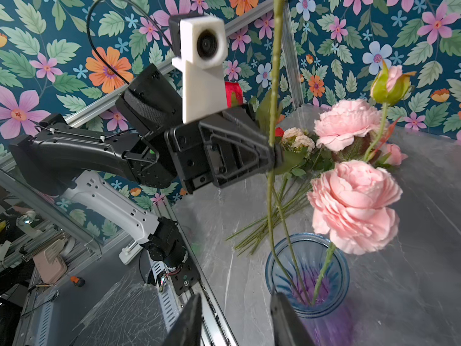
> Would a gripper starting at the right edge of the image have less or more risk of hitting the pink peony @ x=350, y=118 than one at the left edge?
more
> In a left-to-right mirrored copy of this picture, which half holds the pink peony: right or left?
left
